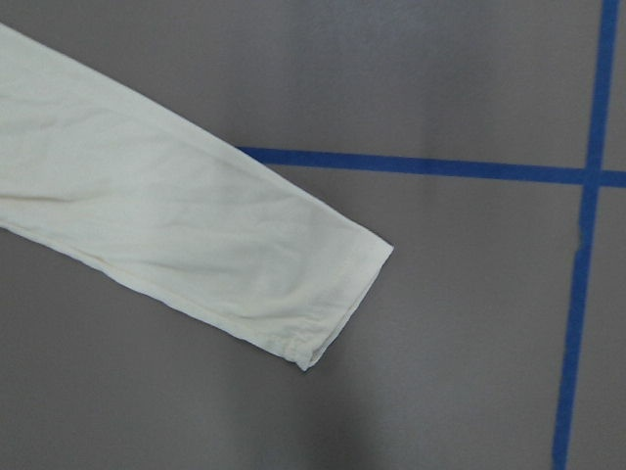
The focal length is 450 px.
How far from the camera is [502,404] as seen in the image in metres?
0.29

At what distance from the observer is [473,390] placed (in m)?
0.30

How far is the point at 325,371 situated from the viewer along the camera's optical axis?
0.995 ft

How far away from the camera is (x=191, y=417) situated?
12.35 inches

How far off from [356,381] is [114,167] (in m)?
0.22

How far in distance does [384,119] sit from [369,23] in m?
0.06

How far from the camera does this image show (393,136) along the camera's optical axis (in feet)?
0.94

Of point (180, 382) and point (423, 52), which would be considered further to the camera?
point (180, 382)

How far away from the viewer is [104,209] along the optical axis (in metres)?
0.31

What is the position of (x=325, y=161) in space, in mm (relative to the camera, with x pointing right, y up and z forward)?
(7, 47, 293)

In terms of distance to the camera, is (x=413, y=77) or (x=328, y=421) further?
(x=328, y=421)

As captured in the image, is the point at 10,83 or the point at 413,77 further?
the point at 10,83

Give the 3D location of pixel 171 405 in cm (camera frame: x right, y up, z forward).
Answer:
(-9.9, -12.0, 31.4)

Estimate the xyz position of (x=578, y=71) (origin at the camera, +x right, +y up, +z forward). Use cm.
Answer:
(16.2, 9.9, 27.6)

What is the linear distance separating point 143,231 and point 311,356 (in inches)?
5.53

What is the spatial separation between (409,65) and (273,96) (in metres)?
0.09

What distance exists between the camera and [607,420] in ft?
0.95

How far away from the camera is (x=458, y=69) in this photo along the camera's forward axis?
0.925ft

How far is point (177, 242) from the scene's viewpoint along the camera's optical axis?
303 millimetres

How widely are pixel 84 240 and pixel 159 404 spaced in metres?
0.12

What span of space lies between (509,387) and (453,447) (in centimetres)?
5.5
